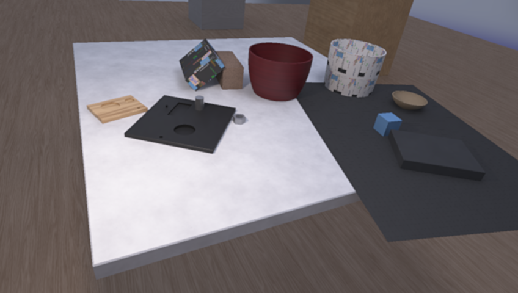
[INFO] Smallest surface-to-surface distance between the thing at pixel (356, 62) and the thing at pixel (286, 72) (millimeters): 81
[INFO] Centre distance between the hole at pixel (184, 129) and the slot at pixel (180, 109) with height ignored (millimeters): 89
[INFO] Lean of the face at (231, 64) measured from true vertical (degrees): 90
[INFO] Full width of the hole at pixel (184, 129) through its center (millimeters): 44
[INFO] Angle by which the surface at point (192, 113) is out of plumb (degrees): 90
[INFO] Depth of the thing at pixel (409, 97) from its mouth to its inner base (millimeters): 23
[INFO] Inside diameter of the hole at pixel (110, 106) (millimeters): 39
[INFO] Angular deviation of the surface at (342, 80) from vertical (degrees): 3
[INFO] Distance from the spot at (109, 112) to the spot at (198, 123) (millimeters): 191
